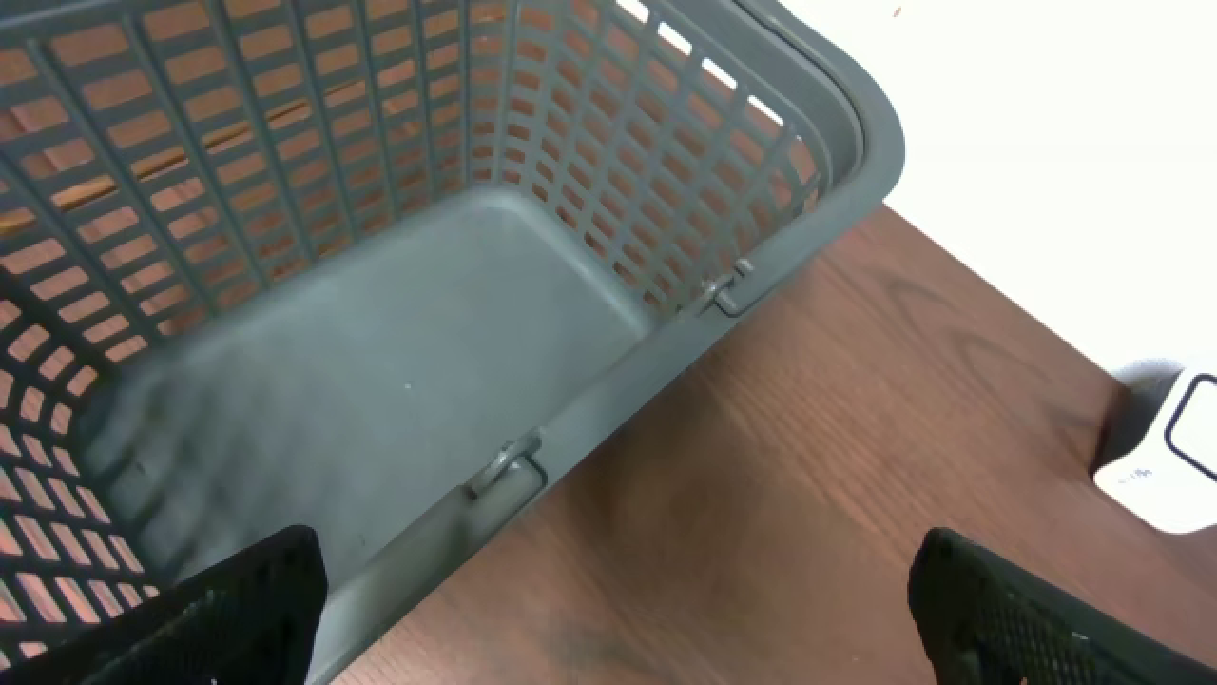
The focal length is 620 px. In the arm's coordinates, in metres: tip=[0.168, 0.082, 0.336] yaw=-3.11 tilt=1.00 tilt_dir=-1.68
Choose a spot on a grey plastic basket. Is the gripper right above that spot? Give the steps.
Grey plastic basket: pixel (598, 155)
Going straight down, the gripper lands at: (483, 666)
Error right in the image ≈ 0.037 m
Error up in the image ≈ 0.320 m
Image right, in the arm's axes = (cos(yaw), sin(yaw)) = (cos(-3.11), sin(-3.11)) = (-1.000, -0.032)
Image up, in the arm's axes = (-sin(yaw), cos(yaw)) = (0.032, -1.000)
Move = error right × image right + error up × image up = 0.037 × (-1.000, -0.032) + 0.320 × (0.032, -1.000) = (-0.027, -0.321) m
Target = tip + move = (0.168, 0.082) + (-0.027, -0.321) = (0.141, -0.239) m
Distance to move = √((-0.027)² + (-0.321)²) = 0.322 m
Lined up (within 0.02 m)? 0.322 ≥ 0.02, so no
